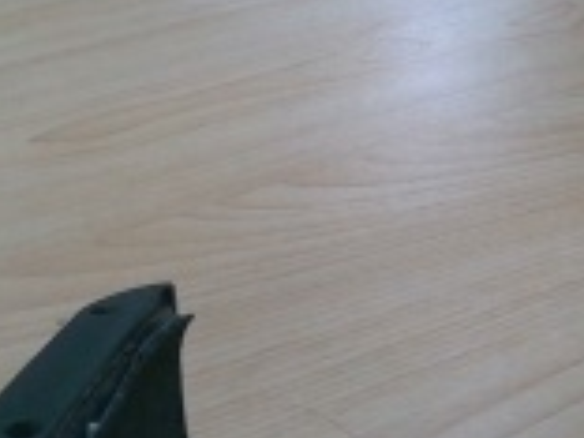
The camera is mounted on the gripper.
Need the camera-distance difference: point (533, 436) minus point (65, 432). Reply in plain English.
The depth offset of point (533, 436) relative to point (65, 432) is 5.4 in.

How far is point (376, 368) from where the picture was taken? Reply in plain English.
The range from the camera to point (376, 368) is 8.8 in.

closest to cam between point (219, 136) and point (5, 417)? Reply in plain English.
For point (219, 136) versus point (5, 417), closer to the camera is point (5, 417).

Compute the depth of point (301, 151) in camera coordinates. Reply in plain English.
The distance between the camera and point (301, 151) comes out to 11.2 in.

